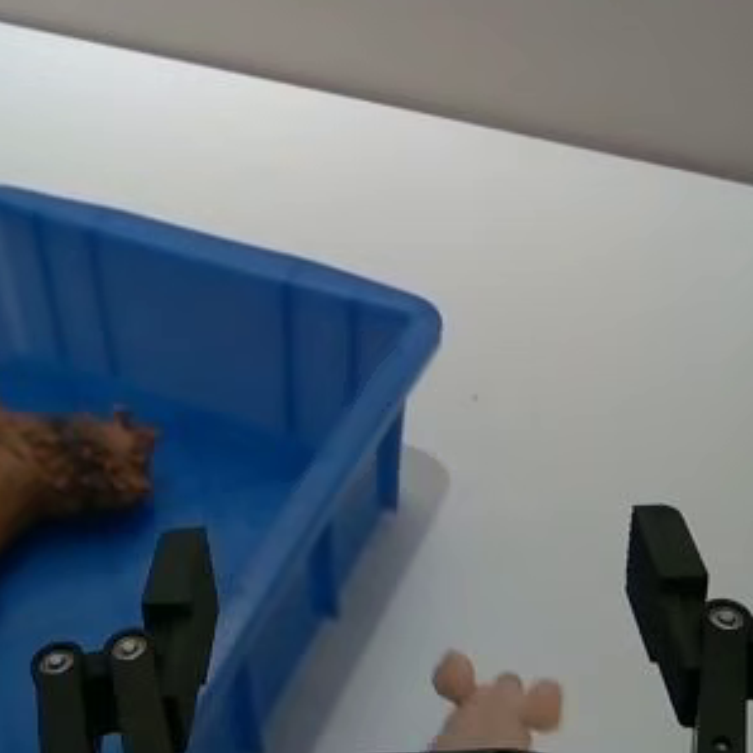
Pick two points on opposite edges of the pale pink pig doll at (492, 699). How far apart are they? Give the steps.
Physical span: about 2.7 cm
Edges: (445, 699), (562, 699)
Span in the image = 562 - 445 = 117 px
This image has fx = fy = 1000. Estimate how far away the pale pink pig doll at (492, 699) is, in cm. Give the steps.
Distance from the camera = focal length * physical span / span in the image = 1000 * 2.7 / 117 = 23.1 cm
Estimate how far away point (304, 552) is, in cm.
23.5
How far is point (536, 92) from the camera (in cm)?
54.5
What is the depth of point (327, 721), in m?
0.271
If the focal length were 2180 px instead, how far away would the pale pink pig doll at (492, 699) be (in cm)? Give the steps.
Distance from the camera = focal length * physical span / span in the image = 2180 * 2.7 / 117 = 50.3 cm
